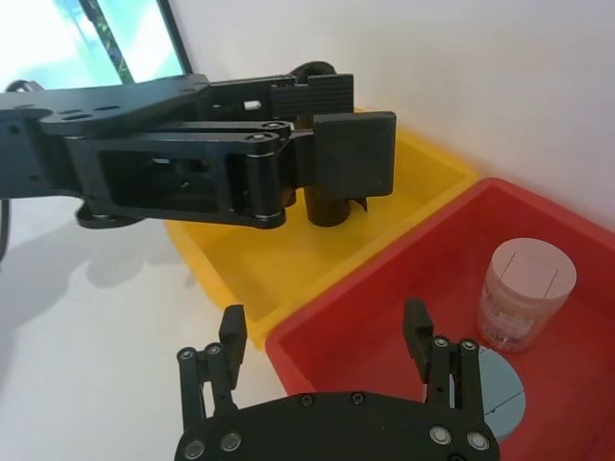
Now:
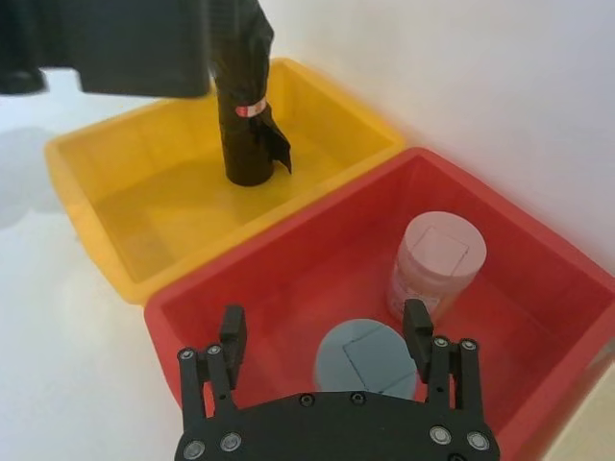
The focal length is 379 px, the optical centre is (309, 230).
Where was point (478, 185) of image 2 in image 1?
[557, 209]
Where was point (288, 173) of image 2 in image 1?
[364, 211]
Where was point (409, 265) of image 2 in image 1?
[499, 291]
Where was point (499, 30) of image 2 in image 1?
[561, 66]
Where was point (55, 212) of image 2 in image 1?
[167, 263]
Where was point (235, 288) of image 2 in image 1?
[336, 322]
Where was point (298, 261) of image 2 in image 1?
[388, 293]
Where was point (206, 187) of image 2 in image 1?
[292, 231]
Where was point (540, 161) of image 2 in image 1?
out of view
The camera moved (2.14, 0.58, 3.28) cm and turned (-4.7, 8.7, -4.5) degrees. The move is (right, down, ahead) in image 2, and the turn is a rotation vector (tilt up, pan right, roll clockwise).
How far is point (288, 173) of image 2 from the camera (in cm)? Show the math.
Match in image 1: (364, 211)
Lens distortion: small
With the camera's turn undone = (364, 211) rotated by (4.7, -8.7, 4.5) degrees = (309, 182)
Disparity in x = 309 - 288 = 21 px
Pixels from centre = 309 - 309 = 0 px
Depth = (focal length · move right - pixels from centre · move ahead) / disparity = (379 · 2.14 - 0 · 3.28) / 21 = (811.06 - 0) / 21 = 811.06 / 21 = 38.6 cm
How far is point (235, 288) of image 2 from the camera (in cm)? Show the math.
Match in image 1: (336, 322)
Lens distortion: small
With the camera's turn undone = (336, 322) rotated by (4.7, -8.7, 4.5) degrees = (272, 289)
Disparity in x = 272 - 235 = 37 px
Pixels from centre = 272 - 309 = -37 px
Depth = (focal length · move right - pixels from centre · move ahead) / disparity = (379 · 2.14 - (-37) · 3.28) / 37 = (811.06 - (-121.36)) / 37 = 932.42 / 37 = 25.2 cm
